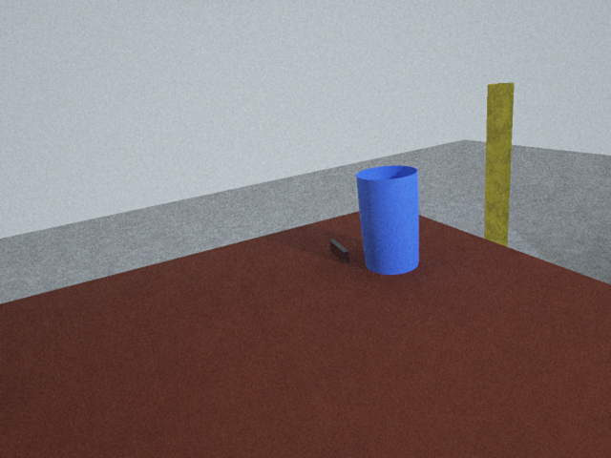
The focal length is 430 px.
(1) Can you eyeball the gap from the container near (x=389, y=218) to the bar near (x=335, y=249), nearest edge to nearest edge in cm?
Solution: 2.8
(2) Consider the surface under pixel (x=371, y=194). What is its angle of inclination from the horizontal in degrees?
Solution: 90
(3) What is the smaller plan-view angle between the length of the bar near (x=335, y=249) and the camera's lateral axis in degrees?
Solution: 72
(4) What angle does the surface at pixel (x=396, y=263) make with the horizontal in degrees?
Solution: 87
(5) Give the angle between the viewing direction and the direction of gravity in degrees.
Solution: 71
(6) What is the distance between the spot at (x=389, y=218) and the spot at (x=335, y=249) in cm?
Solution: 16.0
